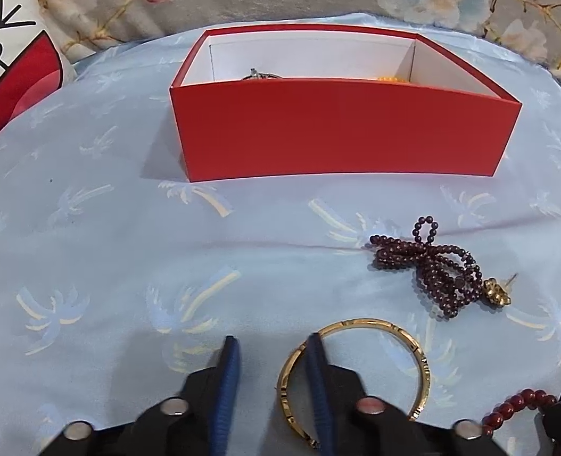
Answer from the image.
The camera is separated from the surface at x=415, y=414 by 10 centimeters.
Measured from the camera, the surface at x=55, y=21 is 39 centimeters away.
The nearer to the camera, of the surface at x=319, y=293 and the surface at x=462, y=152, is the surface at x=319, y=293.
